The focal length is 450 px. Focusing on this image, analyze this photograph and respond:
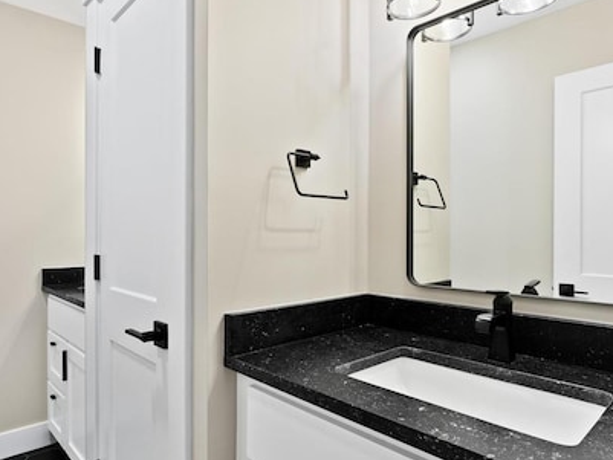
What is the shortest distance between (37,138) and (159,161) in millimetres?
1666

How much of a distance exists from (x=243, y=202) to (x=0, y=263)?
192 cm

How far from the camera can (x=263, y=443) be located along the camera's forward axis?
1.01 meters

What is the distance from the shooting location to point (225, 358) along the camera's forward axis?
111 cm

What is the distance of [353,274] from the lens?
1485mm

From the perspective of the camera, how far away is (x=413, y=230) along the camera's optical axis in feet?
4.63

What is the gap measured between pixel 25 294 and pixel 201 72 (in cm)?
202

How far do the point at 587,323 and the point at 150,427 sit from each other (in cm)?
119

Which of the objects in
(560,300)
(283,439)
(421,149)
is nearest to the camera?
(283,439)

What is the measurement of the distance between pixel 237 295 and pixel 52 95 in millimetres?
2110

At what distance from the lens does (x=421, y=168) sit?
1.41 m

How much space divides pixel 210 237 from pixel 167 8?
0.66 m

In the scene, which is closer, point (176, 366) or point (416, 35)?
point (176, 366)

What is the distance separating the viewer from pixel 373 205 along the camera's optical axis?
4.99 feet

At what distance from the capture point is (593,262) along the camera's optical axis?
3.59ft

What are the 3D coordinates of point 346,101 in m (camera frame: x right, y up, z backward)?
(0.13, 0.42, -1.46)

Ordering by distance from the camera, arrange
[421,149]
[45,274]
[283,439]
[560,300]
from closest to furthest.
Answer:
[283,439] < [560,300] < [421,149] < [45,274]

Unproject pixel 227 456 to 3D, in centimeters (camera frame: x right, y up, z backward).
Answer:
(-20, -57, -112)

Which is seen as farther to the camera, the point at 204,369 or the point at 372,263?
the point at 372,263

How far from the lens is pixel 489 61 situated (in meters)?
1.29

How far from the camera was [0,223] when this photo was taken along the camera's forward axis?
234 cm

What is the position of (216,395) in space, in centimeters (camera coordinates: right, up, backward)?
(-23, -41, -111)

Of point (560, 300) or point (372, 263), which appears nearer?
point (560, 300)
